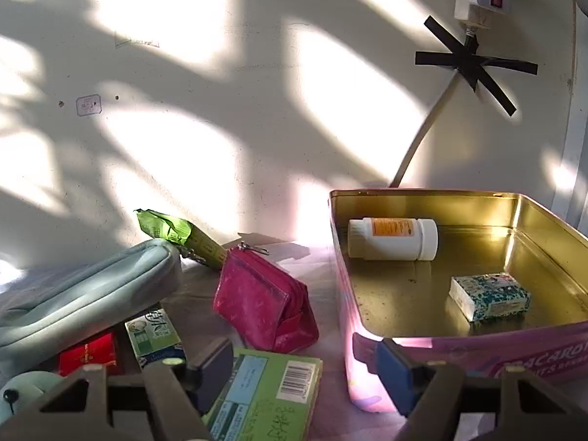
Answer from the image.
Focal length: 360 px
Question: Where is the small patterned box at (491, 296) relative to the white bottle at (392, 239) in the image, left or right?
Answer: right

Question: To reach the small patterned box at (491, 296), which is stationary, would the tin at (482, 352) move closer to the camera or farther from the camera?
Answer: farther

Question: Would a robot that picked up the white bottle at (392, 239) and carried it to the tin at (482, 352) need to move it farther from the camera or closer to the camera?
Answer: closer

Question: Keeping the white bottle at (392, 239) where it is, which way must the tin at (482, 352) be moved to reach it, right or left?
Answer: left

